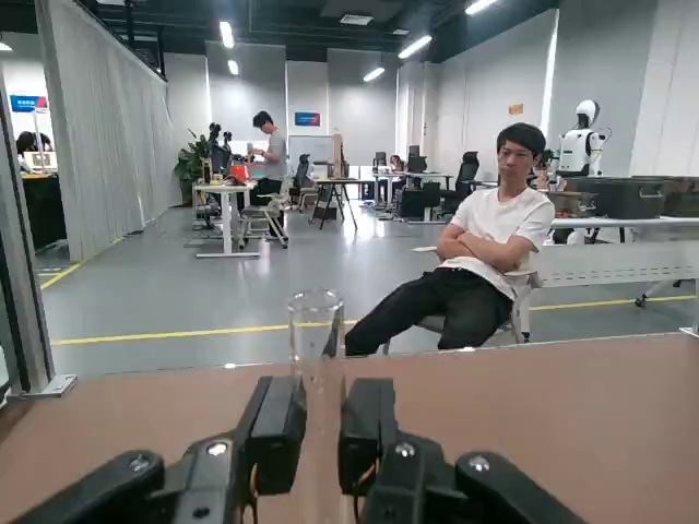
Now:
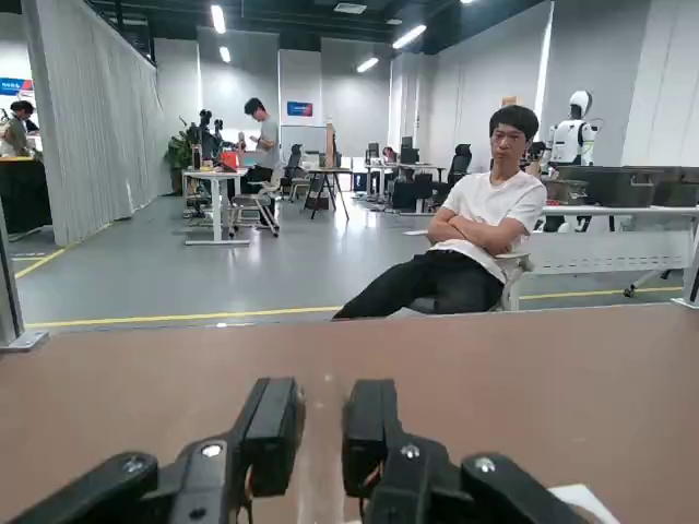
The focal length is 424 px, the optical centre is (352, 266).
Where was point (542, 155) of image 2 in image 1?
[550, 164]
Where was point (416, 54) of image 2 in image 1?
[422, 63]
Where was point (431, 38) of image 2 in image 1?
[437, 48]
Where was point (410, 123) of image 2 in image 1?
[417, 131]
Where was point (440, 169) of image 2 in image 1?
[448, 177]
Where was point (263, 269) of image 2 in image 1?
[274, 281]
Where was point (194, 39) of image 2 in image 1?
[203, 54]
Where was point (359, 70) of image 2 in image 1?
[366, 80]
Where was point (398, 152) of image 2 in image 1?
[405, 160]
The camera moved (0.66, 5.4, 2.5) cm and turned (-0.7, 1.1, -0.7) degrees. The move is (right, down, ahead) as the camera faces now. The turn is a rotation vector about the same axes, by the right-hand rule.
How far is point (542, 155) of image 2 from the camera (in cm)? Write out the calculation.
Same point in image 1: (550, 164)
Lens distortion: small
Without the rotation = (550, 164) rotated by (0.7, -1.1, 0.7) degrees = (542, 162)
Parallax in y = 162 - 155 = 7 px, too small to triangulate
Estimated depth ≈ 425.1 cm
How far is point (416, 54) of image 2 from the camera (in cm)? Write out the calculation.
Same point in image 1: (422, 63)
Lens distortion: small
Without the rotation = (422, 63) rotated by (0.7, -1.1, 0.7) degrees = (417, 58)
Parallax in y = 58 - 54 = 4 px, too small to triangulate
Estimated depth ≈ 652.6 cm
